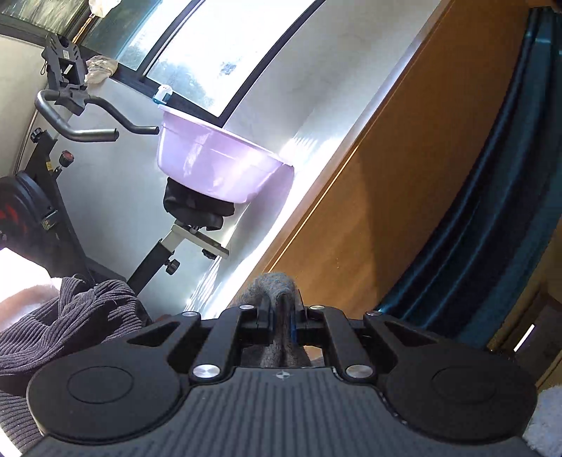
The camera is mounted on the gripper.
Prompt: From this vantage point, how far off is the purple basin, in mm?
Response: 598 mm

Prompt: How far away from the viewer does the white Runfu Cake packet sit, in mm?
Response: Not in frame

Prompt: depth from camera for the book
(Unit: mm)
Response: Not in frame

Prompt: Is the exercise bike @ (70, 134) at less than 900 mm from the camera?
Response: Yes

